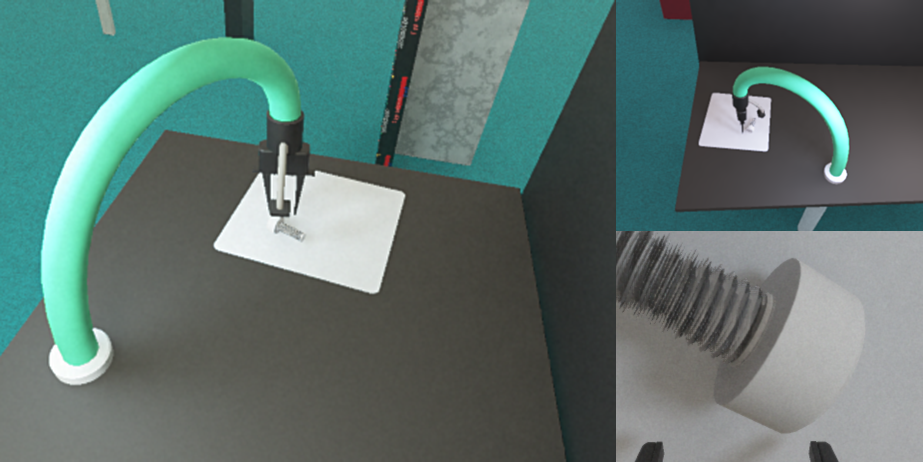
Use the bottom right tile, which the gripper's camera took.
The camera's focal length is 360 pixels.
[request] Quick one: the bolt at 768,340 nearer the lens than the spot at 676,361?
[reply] Yes
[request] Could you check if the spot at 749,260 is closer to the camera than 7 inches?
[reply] Yes
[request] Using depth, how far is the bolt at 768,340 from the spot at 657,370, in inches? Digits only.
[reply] 2.1
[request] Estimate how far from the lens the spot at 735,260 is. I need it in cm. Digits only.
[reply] 9.6
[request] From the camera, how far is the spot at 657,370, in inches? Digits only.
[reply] 4.3
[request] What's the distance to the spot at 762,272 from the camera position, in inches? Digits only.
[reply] 3.9
